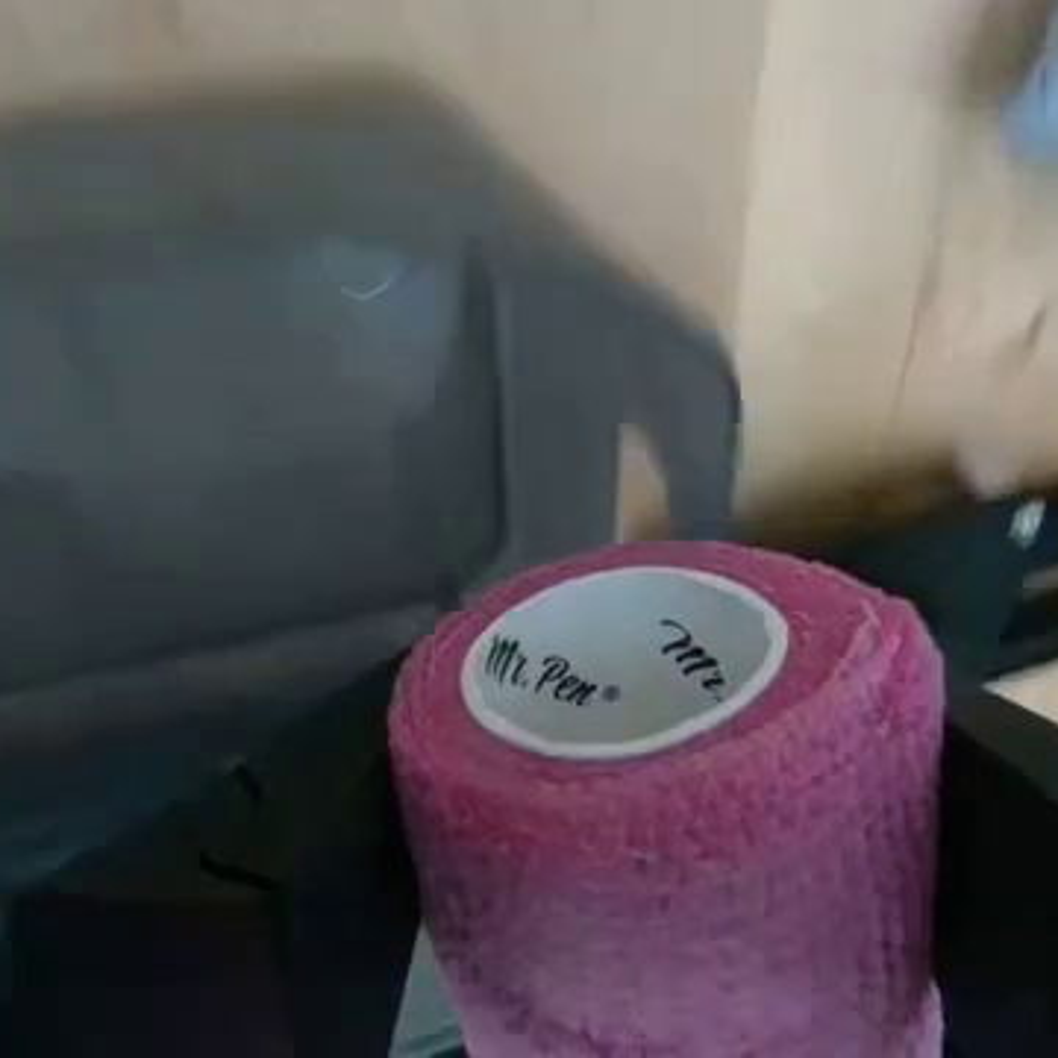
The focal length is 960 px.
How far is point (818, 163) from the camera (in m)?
0.179
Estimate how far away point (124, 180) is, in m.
0.144
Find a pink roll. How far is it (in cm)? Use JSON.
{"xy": [736, 841], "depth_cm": 6.9}
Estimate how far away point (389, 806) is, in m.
0.079
